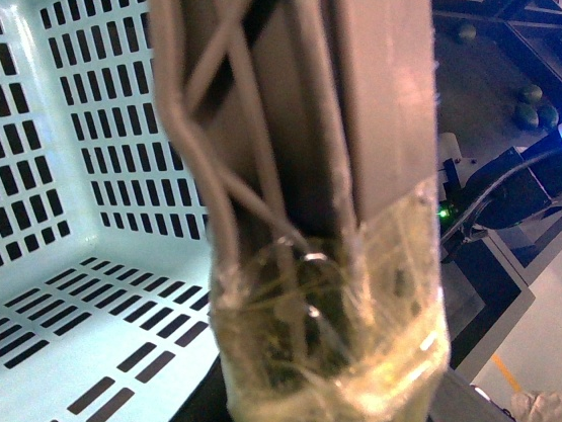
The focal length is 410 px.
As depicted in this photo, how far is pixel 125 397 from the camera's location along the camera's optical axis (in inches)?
7.85

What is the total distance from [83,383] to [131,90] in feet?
0.59

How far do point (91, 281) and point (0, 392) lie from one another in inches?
3.73

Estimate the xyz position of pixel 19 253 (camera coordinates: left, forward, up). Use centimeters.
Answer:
(19.1, 28.7, -3.1)

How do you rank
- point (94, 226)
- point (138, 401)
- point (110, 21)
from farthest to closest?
point (94, 226)
point (110, 21)
point (138, 401)

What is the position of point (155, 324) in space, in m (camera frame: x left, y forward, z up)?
(0.077, 0.244, -0.069)

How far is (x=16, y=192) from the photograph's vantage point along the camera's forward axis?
281 mm

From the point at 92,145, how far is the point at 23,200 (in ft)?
0.21

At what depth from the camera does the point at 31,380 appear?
21.1cm

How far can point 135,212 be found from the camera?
303 millimetres

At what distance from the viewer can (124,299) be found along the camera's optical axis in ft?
0.88

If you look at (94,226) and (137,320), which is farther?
(94,226)

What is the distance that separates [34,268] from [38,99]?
125 millimetres

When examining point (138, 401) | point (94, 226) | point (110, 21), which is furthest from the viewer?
point (94, 226)

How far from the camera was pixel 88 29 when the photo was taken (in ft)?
0.86

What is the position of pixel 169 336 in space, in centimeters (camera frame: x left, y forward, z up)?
(6.5, 23.4, -7.3)

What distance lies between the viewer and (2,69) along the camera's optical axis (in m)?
0.27

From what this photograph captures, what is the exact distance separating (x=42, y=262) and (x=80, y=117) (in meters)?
0.11

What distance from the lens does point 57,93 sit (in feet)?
0.95

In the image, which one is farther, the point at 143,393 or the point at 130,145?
the point at 130,145

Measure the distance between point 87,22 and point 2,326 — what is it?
0.671ft

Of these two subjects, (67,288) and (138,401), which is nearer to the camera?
(138,401)

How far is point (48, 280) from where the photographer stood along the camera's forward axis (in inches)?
11.67
